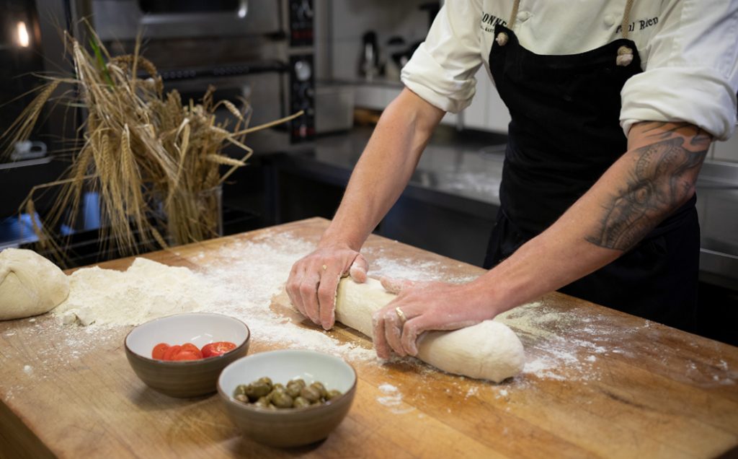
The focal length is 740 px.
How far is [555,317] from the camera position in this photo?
1317mm

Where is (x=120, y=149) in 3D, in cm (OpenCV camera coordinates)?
(-56, -18, 168)

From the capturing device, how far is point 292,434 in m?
0.88

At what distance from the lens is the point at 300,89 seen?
2.87 metres

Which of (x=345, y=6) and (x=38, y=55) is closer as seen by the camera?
(x=38, y=55)

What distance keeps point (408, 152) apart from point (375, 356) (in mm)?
609

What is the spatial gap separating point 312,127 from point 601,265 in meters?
1.95

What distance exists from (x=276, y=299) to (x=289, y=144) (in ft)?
5.14

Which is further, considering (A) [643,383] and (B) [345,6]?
(B) [345,6]

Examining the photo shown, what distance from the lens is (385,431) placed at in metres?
0.96

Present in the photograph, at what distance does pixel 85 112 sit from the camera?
2.22 metres

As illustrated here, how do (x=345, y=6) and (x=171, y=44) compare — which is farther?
(x=345, y=6)

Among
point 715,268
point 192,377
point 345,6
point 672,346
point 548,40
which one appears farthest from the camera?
point 345,6

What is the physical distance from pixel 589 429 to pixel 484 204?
1.24 metres

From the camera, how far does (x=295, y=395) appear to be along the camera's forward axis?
94 cm

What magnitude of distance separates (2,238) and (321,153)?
3.97ft

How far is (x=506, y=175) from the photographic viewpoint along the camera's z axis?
1.73 metres

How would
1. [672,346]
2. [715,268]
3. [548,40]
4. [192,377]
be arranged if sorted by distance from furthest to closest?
[715,268]
[548,40]
[672,346]
[192,377]

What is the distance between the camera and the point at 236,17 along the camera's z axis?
8.45ft

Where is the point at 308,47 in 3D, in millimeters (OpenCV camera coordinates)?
(-236, -704, 2850)

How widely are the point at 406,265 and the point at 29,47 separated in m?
1.30

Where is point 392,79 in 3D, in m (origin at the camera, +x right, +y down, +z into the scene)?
(0.11, -0.68, 3.34)

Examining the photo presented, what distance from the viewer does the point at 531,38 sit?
1.49 m
